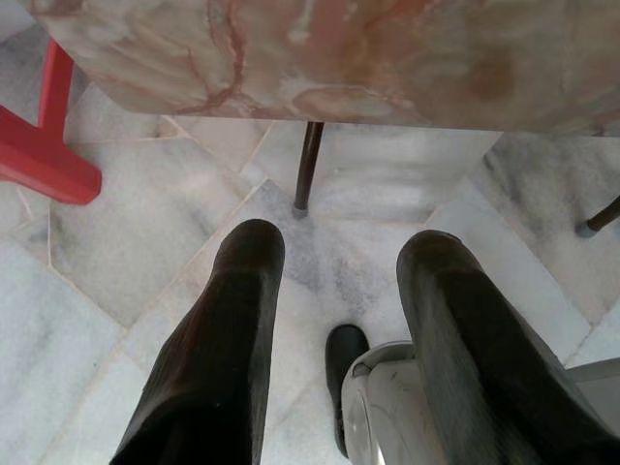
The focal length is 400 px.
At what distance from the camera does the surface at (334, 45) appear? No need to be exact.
30cm.
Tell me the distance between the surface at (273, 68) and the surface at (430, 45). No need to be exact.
13cm.
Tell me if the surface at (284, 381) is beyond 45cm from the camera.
Yes.
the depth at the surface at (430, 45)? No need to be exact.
29cm.
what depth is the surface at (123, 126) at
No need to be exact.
69cm.
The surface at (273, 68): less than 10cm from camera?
No.
